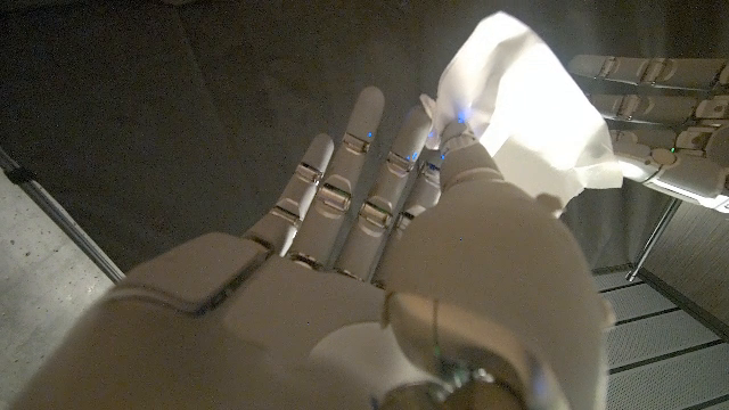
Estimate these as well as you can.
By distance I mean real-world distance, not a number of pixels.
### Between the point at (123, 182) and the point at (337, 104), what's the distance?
Around 0.453 meters.

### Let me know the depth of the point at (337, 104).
The point at (337, 104) sits about 0.484 meters away.

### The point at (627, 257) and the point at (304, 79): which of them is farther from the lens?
The point at (627, 257), it's more distant.

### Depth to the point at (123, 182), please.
The camera is 0.506 meters from the point at (123, 182).

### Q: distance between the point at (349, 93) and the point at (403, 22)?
They're about 0.146 meters apart.

